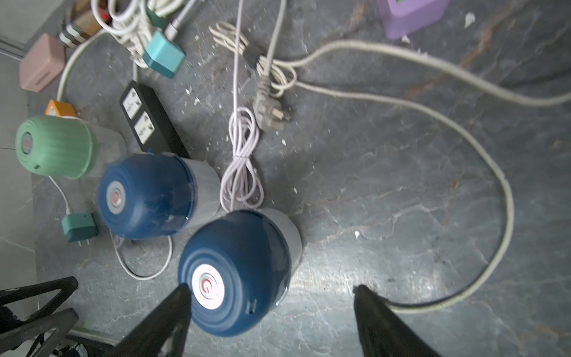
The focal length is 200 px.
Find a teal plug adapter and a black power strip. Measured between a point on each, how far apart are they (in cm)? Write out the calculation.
Teal plug adapter: pixel (163, 56), depth ≈ 29.1 cm
Black power strip: pixel (143, 110), depth ≈ 31.2 cm
Offset in the image plane ≈ 8.0 cm
Depth offset = 31.2 - 29.1 = 2.1 cm
Distance = √(offset in the image plane² + depth offset²) = √(8.0² + 2.1²) = 8.3 cm
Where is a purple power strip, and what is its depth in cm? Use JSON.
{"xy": [405, 15], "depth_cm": 17.2}
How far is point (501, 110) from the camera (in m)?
0.169
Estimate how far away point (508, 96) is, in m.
0.168
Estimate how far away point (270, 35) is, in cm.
25.6
